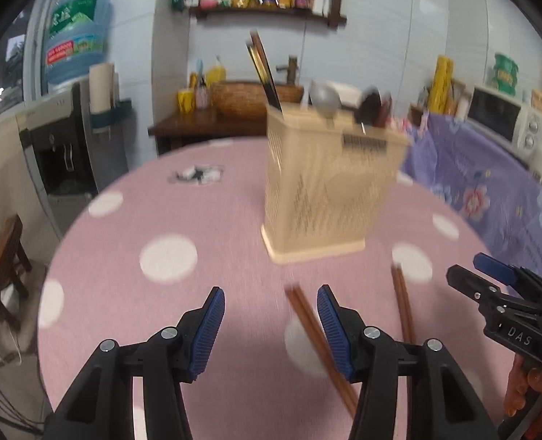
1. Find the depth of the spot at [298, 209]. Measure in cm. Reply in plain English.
It's roughly 20.6 centimeters from the lens.
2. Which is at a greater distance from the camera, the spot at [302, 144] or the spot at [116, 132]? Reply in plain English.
I'd go with the spot at [116, 132].
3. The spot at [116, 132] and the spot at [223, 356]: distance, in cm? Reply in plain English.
Around 92.0 centimeters.
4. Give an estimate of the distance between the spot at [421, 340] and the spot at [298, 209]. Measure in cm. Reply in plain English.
Around 19.4 centimeters, point to point.
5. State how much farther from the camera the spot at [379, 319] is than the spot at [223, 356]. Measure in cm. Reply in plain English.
Depth difference is 3.6 centimeters.
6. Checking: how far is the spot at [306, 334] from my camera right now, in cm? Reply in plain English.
It's roughly 17.9 centimeters from the lens.
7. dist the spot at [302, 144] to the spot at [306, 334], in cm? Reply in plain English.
Around 16.1 centimeters, point to point.
